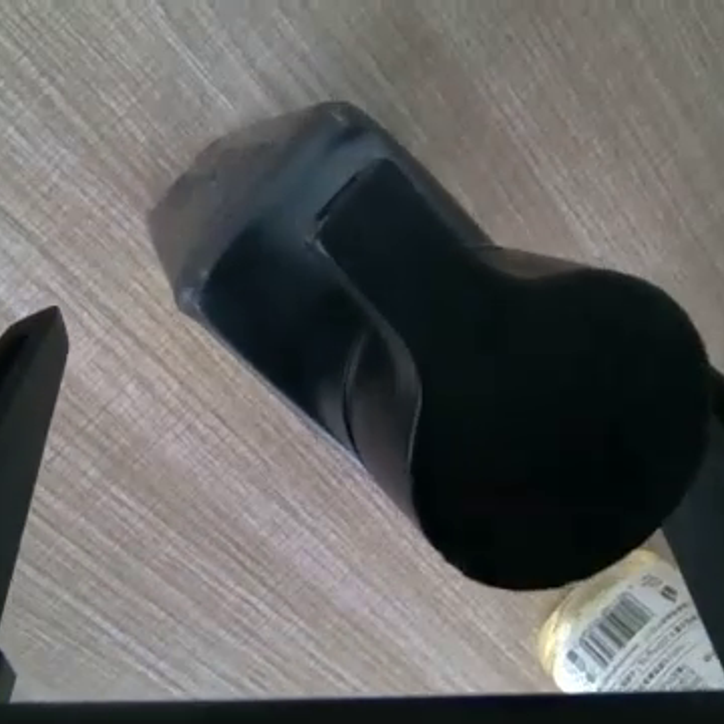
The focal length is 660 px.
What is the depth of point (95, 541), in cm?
19.7
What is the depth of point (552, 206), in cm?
20.1
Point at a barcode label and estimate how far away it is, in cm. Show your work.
Pixel: (628, 614)
Edges: (579, 668), (638, 602)
Apparent size = √((638 - 579)² + (668 - 602)²) = 89 px
True size ≈ 2.9 cm
Depth = focal length · true size / apparent size = 660 · 2.9 / 89 = 21.5 cm
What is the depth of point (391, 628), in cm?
23.1
